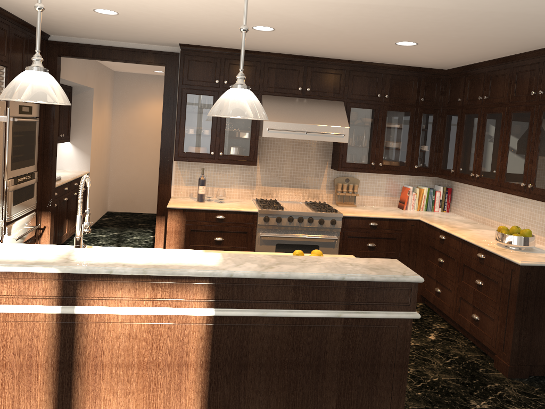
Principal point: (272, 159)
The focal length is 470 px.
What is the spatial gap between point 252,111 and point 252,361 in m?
1.21

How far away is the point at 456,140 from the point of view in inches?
202

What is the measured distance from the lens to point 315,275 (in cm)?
224

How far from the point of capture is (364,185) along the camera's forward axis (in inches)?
225

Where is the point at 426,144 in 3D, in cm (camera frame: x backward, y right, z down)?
(-549, 179, -19)

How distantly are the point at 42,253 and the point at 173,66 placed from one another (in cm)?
339

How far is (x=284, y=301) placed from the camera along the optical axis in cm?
225

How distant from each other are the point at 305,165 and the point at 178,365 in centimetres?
361

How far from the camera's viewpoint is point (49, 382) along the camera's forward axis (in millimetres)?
2129

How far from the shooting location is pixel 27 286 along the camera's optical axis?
2.08m

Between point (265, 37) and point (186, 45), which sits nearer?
point (265, 37)

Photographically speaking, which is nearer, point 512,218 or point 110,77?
point 512,218

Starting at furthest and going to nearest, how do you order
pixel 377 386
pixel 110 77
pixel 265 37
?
1. pixel 110 77
2. pixel 265 37
3. pixel 377 386

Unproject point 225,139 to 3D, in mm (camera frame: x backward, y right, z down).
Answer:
(-5154, -511, -222)

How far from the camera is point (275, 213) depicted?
16.1 feet

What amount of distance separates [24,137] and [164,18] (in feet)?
6.36

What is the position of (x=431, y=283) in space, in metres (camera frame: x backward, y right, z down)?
(-4.90, 1.66, 1.28)

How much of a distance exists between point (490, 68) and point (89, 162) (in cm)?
563

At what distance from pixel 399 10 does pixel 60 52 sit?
148 inches

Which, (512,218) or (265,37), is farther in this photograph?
(512,218)

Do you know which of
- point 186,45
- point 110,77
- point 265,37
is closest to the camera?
point 265,37

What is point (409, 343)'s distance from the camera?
92.8 inches

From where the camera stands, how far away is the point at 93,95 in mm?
7109
